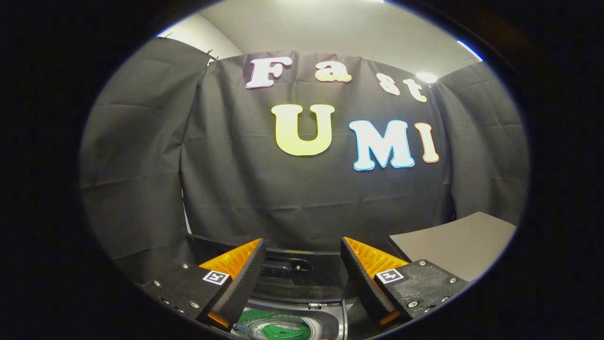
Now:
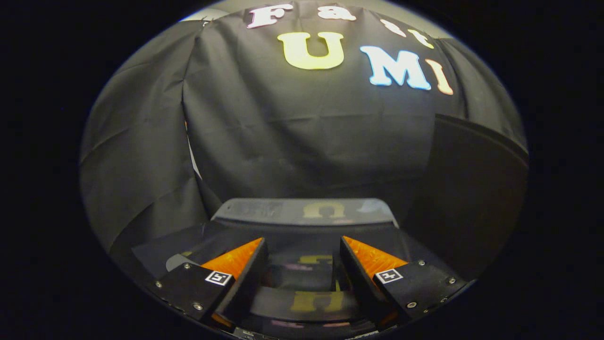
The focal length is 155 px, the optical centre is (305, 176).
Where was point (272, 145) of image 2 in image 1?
[258, 227]
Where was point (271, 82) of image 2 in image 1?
[261, 168]
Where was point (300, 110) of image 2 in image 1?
[285, 198]
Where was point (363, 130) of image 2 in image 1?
[342, 217]
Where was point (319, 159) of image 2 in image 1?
[299, 242]
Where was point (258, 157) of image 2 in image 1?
[245, 236]
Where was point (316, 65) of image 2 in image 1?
[304, 151]
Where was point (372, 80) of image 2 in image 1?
[355, 166]
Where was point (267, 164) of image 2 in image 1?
hidden
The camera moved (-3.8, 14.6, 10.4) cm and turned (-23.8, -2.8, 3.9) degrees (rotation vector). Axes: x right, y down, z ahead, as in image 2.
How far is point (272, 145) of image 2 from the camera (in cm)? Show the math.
Same point in image 1: (258, 227)
Lens distortion: too large to triangulate
Estimated depth ≈ 63.3 cm
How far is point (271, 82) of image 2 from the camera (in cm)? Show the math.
Same point in image 1: (261, 168)
Lens distortion: too large to triangulate
Estimated depth ≈ 52.7 cm
